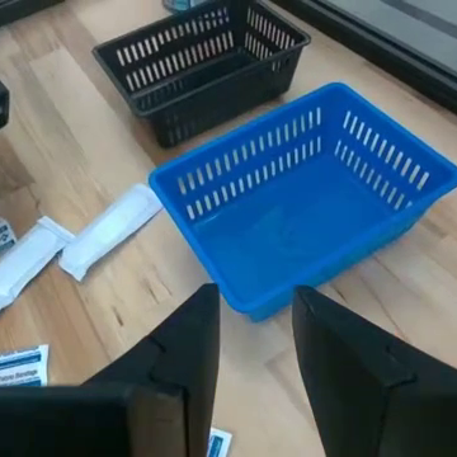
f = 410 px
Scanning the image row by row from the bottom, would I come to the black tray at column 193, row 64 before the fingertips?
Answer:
No.
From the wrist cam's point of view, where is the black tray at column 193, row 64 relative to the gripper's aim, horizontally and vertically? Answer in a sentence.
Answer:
In the wrist camera view, aligning the jaws with the black tray at column 193, row 64 takes a move of 3.8 centimeters left and 6.6 centimeters up.
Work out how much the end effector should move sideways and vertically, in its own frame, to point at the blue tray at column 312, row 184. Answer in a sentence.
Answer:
In the end effector's frame, pointing the fingers straight at the blue tray at column 312, row 184 calls for a shift of 5.8 centimeters right and 2.2 centimeters down.
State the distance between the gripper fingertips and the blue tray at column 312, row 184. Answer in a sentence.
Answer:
The distance from the fingertips to the blue tray at column 312, row 184 is 21.6 centimeters.
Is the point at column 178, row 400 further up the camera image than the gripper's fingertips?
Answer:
No.
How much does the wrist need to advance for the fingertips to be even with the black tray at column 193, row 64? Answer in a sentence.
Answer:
The approach-axis offset between the TCP and the black tray at column 193, row 64 is 34.0 centimeters.
